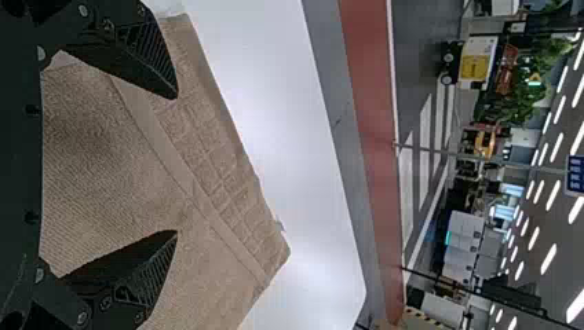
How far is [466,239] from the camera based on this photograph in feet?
24.693

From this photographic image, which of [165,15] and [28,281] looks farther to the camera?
[165,15]

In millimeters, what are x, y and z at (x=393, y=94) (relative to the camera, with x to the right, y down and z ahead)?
(1073, -741, 3160)

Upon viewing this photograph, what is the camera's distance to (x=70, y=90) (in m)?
0.182

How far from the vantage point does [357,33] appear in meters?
2.264

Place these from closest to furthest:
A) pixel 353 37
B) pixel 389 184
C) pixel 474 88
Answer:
1. pixel 353 37
2. pixel 389 184
3. pixel 474 88

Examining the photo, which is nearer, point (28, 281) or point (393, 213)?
point (28, 281)

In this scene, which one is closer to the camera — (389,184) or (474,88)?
(389,184)

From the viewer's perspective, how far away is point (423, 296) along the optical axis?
6144 mm

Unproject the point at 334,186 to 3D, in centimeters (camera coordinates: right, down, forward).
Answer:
(7.1, 3.9, 51.0)

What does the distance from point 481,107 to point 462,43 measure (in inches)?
186.42

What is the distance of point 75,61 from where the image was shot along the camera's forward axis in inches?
7.12

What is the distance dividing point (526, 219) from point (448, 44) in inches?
246.50

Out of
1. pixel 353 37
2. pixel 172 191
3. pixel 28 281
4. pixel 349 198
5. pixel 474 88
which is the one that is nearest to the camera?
pixel 28 281

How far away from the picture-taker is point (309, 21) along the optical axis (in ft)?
5.732

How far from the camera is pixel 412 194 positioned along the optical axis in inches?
187.66

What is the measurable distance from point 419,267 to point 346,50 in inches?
233.68

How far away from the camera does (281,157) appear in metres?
0.374

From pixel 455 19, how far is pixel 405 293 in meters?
5.179

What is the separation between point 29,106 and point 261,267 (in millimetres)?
323

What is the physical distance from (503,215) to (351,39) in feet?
28.557

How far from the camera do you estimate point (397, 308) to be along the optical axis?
5.754 m

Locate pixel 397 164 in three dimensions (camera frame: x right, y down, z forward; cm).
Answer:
(134.1, 0.7, 380.0)
